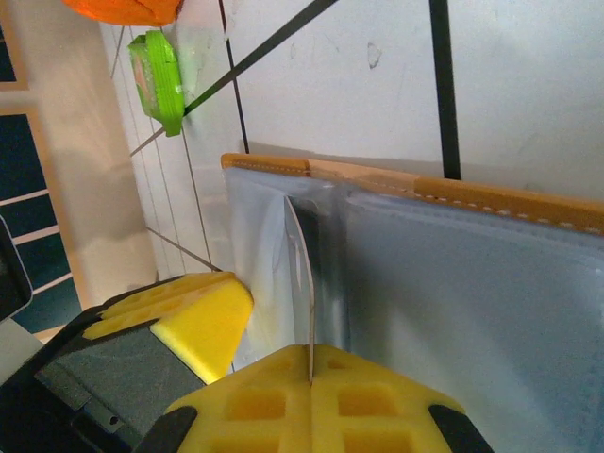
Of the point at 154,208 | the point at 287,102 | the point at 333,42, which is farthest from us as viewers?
the point at 154,208

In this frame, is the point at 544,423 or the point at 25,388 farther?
the point at 25,388

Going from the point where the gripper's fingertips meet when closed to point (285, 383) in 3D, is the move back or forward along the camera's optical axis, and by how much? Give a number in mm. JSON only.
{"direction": "back", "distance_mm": 22}

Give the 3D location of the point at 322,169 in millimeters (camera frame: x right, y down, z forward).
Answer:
(6, -18, 109)

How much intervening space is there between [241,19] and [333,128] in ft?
0.212

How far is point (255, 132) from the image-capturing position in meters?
0.144

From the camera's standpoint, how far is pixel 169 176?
11.99 inches

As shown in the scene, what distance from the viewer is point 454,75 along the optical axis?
0.219 ft

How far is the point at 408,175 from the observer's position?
0.081 meters

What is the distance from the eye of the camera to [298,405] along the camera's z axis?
0.064m

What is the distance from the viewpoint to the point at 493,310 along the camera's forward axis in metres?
0.071

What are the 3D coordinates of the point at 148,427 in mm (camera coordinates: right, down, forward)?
(-56, 71, 134)

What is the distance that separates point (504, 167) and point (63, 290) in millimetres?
629

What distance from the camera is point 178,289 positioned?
0.537ft

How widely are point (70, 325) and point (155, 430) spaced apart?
124mm

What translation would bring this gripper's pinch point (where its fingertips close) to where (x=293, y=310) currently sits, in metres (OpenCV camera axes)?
(-0.005, -0.006, 0.040)

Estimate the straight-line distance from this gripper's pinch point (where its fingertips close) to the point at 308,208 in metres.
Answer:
0.046

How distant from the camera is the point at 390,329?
0.098m

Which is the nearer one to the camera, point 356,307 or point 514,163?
point 514,163

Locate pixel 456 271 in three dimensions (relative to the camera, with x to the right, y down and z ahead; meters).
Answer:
(0.032, 0.008, 0.076)

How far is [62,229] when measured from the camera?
541 millimetres

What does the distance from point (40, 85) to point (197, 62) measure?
46.7 centimetres

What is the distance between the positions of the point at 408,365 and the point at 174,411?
5.9 centimetres

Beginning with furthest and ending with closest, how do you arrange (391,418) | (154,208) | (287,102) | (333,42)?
1. (154,208)
2. (287,102)
3. (333,42)
4. (391,418)

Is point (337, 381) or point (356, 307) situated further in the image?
point (356, 307)

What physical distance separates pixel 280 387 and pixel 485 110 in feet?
0.202

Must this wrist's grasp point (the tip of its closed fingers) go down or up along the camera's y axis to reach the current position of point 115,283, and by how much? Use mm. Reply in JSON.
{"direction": "down", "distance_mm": 49}
